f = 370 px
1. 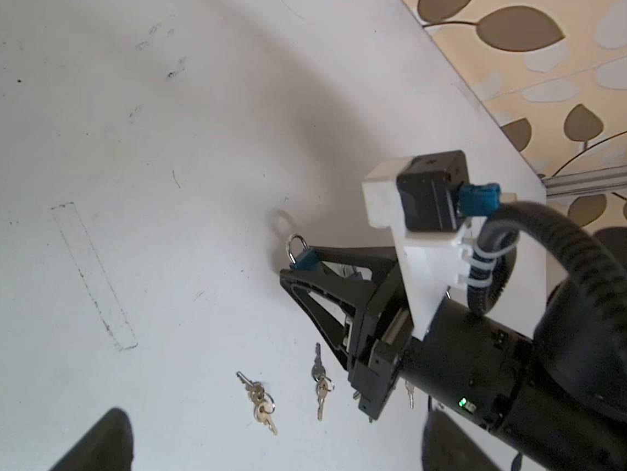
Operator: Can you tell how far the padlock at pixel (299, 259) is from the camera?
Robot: 0.278 m
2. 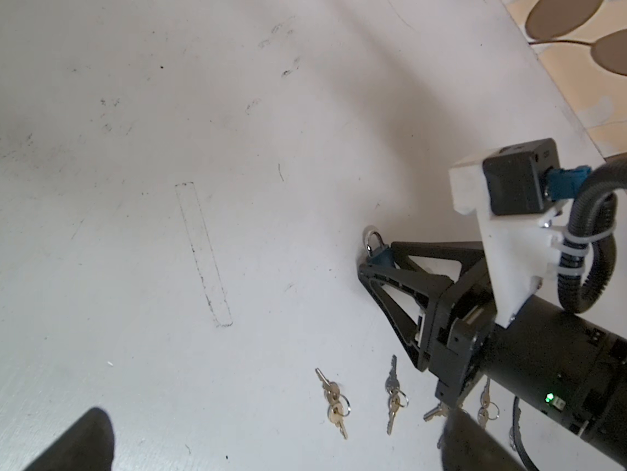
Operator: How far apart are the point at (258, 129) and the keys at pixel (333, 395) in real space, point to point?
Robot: 0.194 m
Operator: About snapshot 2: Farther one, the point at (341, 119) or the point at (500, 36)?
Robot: the point at (500, 36)
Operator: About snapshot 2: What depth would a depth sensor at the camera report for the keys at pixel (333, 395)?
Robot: 0.287 m
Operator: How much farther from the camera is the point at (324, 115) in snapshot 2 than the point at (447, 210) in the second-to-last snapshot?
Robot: 0.108 m
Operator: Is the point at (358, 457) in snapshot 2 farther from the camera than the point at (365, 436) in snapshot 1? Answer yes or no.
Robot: no
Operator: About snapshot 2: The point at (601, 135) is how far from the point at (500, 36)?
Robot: 0.316 m
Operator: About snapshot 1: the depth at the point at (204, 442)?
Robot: 0.249 m
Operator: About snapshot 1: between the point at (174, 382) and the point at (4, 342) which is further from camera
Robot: the point at (174, 382)
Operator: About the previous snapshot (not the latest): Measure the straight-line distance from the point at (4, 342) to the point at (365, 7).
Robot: 0.441 m
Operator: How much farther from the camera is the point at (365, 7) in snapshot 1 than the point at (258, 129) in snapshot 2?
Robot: 0.167 m
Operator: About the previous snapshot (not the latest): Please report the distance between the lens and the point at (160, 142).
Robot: 0.240 m
